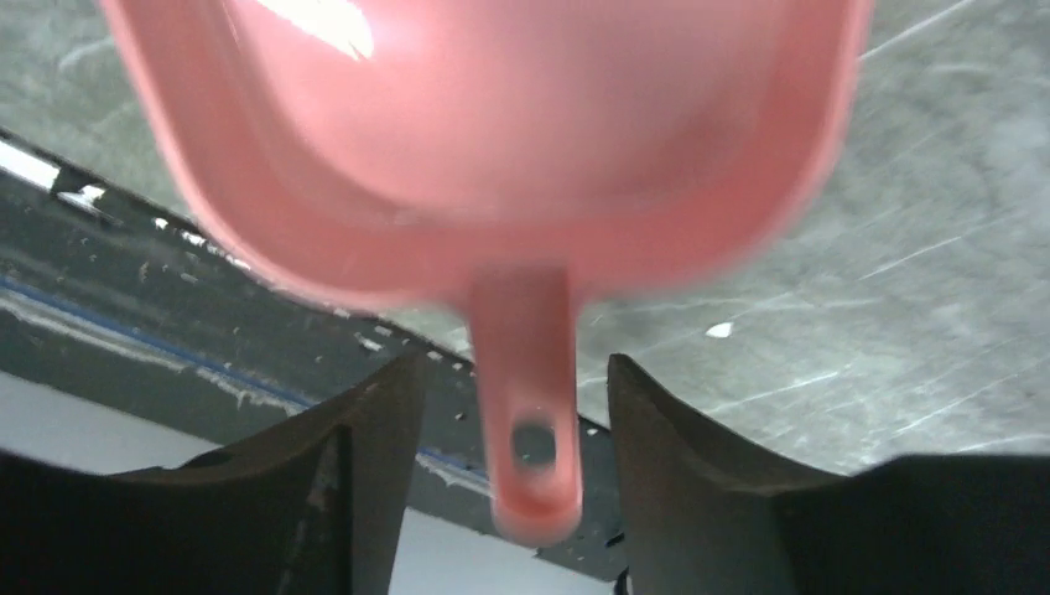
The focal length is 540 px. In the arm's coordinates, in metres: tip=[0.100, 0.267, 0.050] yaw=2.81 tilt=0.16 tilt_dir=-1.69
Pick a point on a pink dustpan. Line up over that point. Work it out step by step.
Pink dustpan: pixel (497, 158)
Where the gripper would land: (514, 362)
Error right in the image: about -0.006 m
Error up in the image: about 0.047 m
Image right, in the arm's axes = (cos(yaw), sin(yaw)) = (cos(2.81), sin(2.81)) = (-0.946, 0.326)
Image up, in the arm's axes = (-sin(yaw), cos(yaw)) = (-0.326, -0.946)
Move = error right * image right + error up * image up = -0.006 * (-0.946, 0.326) + 0.047 * (-0.326, -0.946) = (-0.010, -0.046) m
Goal = tip + move = (0.100, 0.267) + (-0.010, -0.046) = (0.090, 0.221) m
Distance to move = sqrt((-0.010)^2 + (-0.046)^2) = 0.047 m
Lined up already (within 0.02 m)? 0.047 >= 0.02, so no
